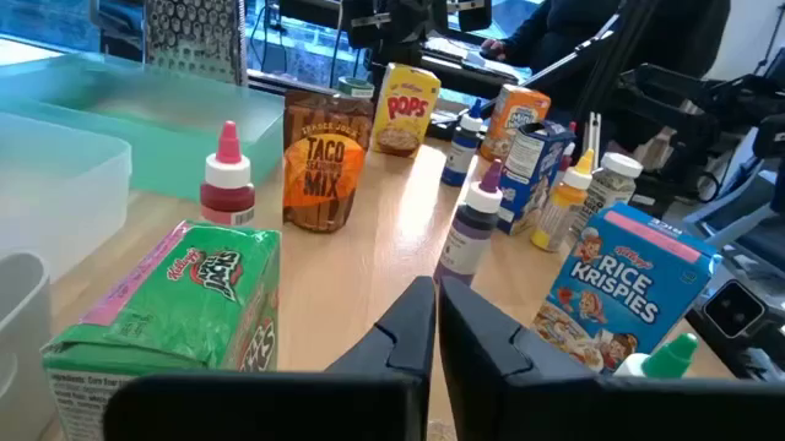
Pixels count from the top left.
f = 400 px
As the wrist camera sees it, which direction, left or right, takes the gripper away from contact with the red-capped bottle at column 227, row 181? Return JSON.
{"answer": "right"}
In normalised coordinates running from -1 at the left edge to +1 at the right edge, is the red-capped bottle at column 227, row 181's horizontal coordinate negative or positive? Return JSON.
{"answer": "negative"}
